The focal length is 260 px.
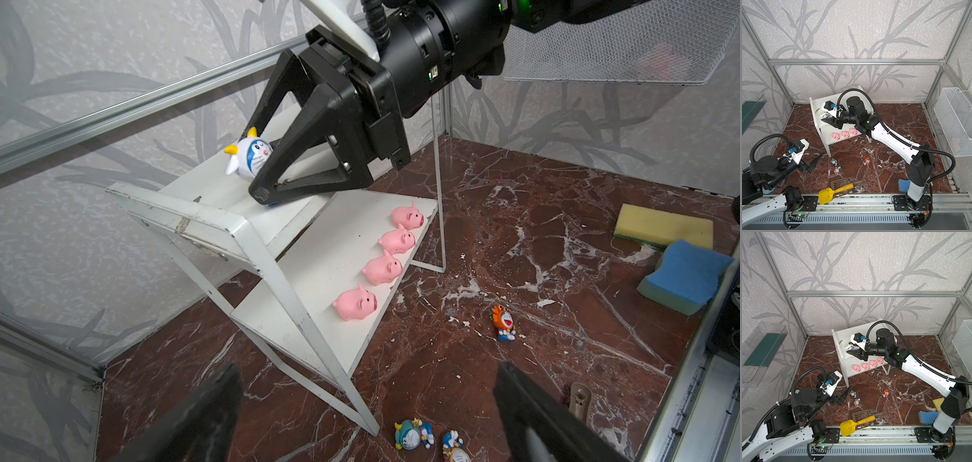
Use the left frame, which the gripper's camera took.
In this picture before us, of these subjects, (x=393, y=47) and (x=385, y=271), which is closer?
(x=393, y=47)

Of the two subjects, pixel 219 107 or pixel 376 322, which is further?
pixel 219 107

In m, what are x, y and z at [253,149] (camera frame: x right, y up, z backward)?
(-0.074, 0.048, -0.166)

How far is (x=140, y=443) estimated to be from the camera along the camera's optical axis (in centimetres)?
6.1

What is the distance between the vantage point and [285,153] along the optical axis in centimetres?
15.5

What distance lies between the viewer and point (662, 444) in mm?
290

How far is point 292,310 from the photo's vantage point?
177 mm

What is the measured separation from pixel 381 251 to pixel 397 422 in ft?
0.744

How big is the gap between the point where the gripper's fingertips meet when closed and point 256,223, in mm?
126

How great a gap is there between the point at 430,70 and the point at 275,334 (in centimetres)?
30.5

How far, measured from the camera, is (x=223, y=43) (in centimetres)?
52.1

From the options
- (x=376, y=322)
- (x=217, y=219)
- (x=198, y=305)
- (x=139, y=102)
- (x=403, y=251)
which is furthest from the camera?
(x=198, y=305)

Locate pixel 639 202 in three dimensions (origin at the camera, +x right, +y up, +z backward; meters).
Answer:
(0.554, 0.054, -0.530)

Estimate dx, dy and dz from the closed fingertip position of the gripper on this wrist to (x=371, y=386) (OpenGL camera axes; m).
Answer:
(0.004, -0.179, -0.312)

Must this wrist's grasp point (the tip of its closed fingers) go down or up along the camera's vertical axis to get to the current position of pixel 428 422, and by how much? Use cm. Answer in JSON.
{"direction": "down", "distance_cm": 19.7}

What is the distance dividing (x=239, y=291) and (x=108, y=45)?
0.486 meters

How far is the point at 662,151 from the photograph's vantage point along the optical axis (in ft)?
1.902

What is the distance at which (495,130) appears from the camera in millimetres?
867

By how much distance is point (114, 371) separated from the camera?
54.9 centimetres

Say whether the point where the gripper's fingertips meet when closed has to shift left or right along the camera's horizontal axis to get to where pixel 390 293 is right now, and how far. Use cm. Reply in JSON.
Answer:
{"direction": "right", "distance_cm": 2.8}

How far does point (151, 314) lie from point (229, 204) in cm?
62.0

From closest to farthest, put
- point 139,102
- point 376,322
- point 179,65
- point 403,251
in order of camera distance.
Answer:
point 376,322 < point 403,251 < point 139,102 < point 179,65

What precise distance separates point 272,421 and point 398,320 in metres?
0.250

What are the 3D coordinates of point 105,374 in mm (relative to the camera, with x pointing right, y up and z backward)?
(-577, -296, -566)

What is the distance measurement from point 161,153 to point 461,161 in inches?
29.61

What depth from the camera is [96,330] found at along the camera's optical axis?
22.25 inches

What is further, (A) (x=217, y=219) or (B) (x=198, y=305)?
(B) (x=198, y=305)
